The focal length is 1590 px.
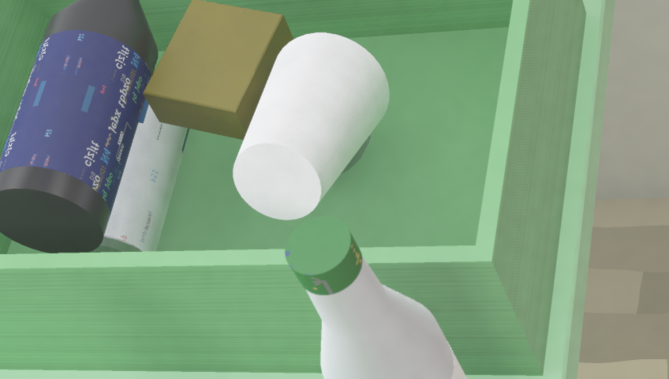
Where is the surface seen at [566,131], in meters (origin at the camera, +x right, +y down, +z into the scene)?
(0.139, -0.035, 0.951)

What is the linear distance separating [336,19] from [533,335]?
291 millimetres

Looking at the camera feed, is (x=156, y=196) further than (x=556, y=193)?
Yes

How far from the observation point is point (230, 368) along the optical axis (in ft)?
3.08

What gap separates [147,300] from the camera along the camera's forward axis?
0.89 m

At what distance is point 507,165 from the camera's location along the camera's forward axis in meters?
0.82

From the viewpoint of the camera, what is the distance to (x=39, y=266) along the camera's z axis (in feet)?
2.88

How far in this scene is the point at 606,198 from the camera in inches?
67.67

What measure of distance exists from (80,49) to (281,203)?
0.542 ft

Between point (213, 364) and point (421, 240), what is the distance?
0.473 ft

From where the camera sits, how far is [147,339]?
36.48 inches

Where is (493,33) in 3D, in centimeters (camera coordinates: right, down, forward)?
(10.3, -10.1, 102.6)

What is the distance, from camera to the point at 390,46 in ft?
3.44

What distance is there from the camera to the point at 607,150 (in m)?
1.65

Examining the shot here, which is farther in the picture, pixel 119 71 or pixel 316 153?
pixel 119 71

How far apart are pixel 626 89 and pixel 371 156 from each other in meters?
0.62

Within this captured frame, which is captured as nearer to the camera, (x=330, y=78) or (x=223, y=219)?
(x=330, y=78)
